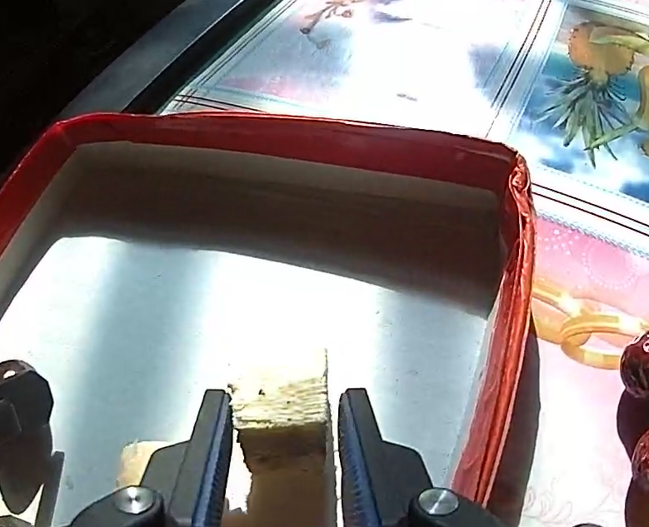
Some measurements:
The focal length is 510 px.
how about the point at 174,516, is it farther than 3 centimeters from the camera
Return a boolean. True
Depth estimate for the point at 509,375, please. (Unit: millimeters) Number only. 104
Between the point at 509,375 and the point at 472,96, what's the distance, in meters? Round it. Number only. 0.14
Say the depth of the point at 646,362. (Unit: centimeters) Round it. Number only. 11
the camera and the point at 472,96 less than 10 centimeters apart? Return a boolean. False
